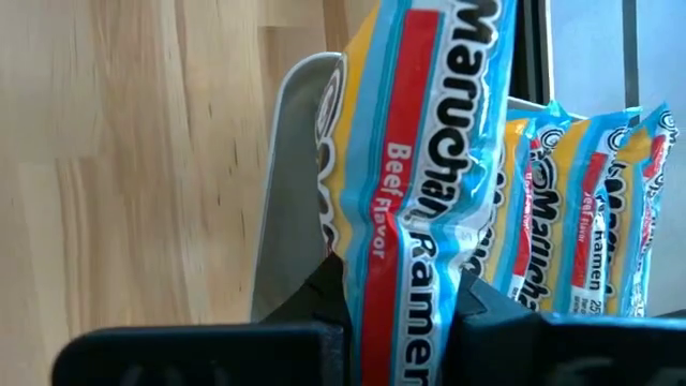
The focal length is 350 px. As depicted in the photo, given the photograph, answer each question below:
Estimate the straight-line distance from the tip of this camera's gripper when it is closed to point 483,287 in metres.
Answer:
0.041

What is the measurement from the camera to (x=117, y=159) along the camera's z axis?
0.660 ft

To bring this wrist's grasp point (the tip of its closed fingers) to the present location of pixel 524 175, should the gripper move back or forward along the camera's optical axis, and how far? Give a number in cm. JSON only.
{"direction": "forward", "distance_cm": 3.7}

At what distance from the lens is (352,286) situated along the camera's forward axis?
0.214ft

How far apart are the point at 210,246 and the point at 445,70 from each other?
0.193 metres

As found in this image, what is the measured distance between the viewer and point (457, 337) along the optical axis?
0.061m

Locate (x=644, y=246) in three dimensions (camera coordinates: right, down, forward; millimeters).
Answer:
(134, 24, 157)

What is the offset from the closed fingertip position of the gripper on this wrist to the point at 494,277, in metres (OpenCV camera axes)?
(0.046, 0.014, 0.027)

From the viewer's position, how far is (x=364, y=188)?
7.0 cm

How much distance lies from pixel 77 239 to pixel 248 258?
9.6cm

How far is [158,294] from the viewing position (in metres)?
0.210

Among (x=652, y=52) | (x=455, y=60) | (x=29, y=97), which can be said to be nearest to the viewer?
(x=455, y=60)

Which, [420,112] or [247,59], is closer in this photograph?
[420,112]

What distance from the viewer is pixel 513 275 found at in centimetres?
14.1

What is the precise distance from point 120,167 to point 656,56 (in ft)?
6.821

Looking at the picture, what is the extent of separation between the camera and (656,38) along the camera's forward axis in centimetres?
151.9

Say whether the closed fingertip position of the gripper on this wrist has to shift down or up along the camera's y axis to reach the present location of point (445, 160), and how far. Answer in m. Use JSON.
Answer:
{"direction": "up", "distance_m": 0.025}

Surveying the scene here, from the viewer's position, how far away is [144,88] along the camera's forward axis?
20.3 centimetres

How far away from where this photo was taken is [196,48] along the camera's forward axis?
21.0cm

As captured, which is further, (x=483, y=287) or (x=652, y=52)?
(x=652, y=52)

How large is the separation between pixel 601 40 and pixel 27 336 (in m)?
1.953

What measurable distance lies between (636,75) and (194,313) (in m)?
1.954

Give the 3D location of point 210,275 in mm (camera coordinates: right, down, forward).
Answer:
(-88, 51, 218)

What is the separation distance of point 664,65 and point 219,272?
207.9 cm

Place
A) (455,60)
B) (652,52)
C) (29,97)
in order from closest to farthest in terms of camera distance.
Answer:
(455,60) < (29,97) < (652,52)

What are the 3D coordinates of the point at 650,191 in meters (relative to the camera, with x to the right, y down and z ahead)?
(0.135, -0.001, 0.155)

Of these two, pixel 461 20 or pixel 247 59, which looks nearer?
pixel 461 20
